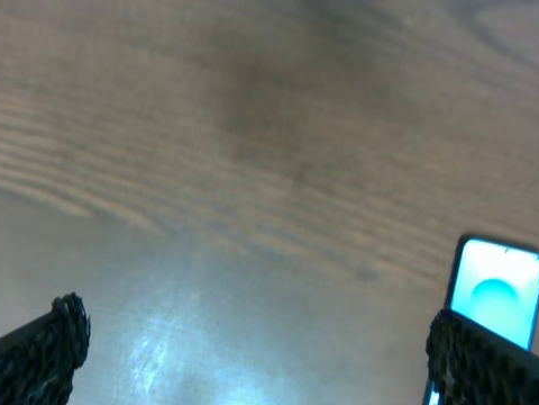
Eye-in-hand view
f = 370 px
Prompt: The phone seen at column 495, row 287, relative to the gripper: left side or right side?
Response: Hmm, right.

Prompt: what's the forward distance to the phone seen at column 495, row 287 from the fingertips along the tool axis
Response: 172 millimeters.

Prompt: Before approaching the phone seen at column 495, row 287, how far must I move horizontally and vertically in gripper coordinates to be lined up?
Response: It's 201 millimeters to the right and 126 millimeters down.

